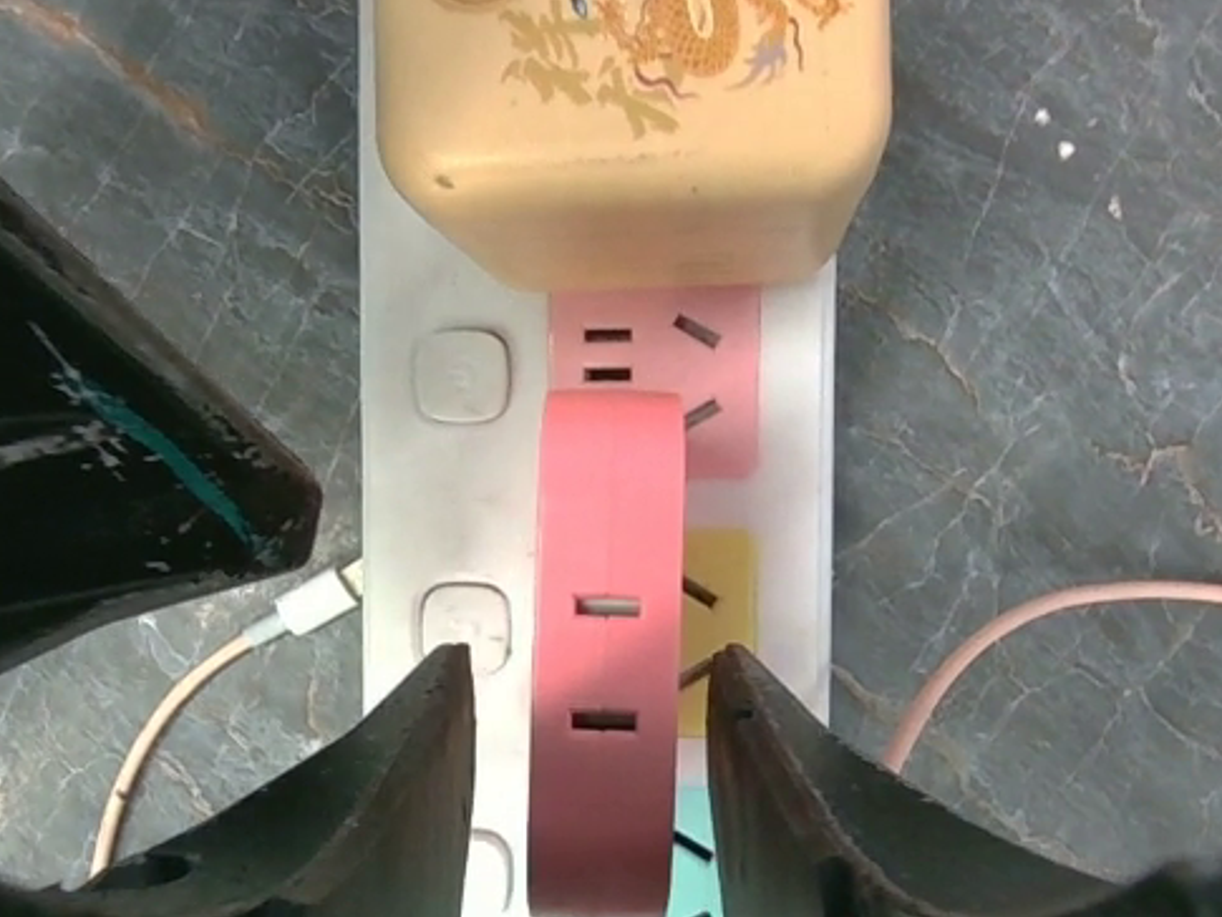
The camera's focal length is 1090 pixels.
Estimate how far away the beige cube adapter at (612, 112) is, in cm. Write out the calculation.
Physical size ~ 5.5 cm
Endpoints: (376, 112), (888, 112)
Apparent size = 888 - 376 = 512 px
Distance = focal length * physical size / apparent size = 1090 * 5.5 / 512 = 11.7 cm
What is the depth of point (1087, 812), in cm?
19.9
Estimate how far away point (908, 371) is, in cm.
19.9
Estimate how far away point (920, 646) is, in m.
0.201
